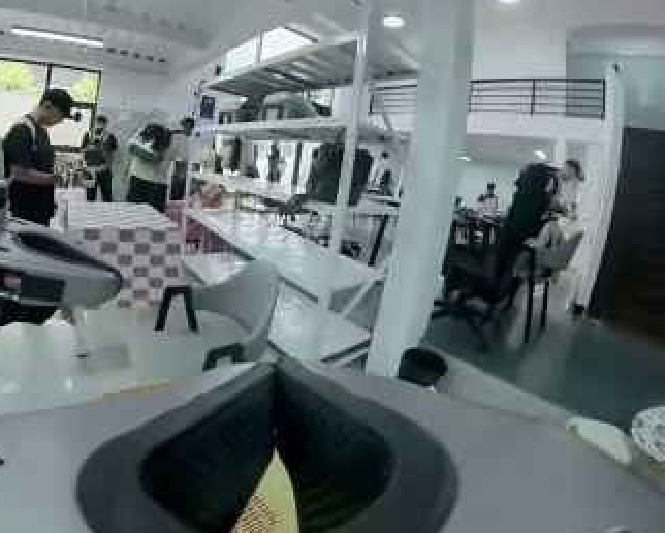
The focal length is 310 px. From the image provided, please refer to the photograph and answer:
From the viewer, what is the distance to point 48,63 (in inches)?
119.29

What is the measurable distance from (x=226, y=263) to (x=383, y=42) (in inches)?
96.87

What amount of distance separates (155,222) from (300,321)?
46.28 inches

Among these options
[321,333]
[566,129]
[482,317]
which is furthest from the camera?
[566,129]

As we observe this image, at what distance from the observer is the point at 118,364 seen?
1486 mm

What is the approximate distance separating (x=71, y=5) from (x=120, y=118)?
2121 mm

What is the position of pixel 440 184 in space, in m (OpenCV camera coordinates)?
(0.563, -0.400, 1.543)

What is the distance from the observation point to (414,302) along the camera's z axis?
1.724 m

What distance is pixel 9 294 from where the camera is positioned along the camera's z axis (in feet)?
0.503

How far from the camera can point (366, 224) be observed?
18.777ft

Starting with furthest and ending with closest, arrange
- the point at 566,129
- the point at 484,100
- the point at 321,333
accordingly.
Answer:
the point at 484,100 > the point at 566,129 > the point at 321,333

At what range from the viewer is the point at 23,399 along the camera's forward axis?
3.389ft

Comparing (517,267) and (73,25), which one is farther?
(73,25)

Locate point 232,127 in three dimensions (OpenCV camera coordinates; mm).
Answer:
(-699, -979, 1970)

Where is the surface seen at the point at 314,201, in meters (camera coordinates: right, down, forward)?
(-0.082, -0.316, 1.498)

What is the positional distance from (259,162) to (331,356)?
441.7cm

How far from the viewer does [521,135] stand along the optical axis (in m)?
5.648

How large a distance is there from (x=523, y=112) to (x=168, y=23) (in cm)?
661.1

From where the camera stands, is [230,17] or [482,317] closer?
[482,317]

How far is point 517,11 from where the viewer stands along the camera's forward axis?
15.064ft

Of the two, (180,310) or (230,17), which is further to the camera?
(230,17)

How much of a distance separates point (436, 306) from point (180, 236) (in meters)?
1.697

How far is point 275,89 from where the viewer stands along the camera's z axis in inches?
92.61
